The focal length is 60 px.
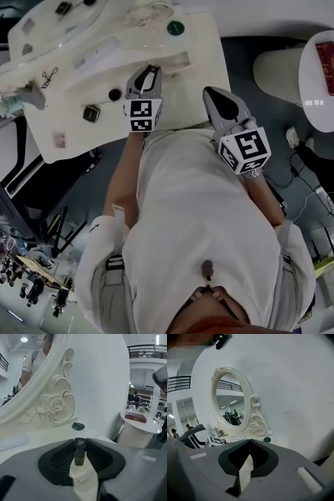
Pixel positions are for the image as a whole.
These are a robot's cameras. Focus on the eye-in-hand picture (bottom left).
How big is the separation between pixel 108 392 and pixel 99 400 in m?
0.160

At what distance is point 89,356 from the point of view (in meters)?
0.254

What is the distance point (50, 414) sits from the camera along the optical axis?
0.207 metres

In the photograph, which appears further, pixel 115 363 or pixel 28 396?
pixel 115 363

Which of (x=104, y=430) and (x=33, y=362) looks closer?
(x=33, y=362)

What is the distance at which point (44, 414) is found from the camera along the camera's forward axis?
197 mm

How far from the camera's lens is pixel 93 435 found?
23.7 cm

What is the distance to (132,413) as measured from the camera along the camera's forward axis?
0.744m

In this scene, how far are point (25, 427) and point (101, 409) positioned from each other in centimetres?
50.4

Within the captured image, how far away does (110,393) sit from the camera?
1.813 feet

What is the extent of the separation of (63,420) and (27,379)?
0.209 metres

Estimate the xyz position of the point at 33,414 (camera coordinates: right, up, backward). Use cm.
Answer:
(-16.9, 0.7, -17.2)

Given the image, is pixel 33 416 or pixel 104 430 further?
pixel 104 430

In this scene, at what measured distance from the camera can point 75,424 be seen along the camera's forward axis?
27.6 cm

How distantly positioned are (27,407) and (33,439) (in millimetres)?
106

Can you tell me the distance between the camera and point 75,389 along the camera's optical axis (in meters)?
0.290

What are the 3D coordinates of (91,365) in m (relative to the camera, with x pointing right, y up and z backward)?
(0.055, 0.301, -0.291)
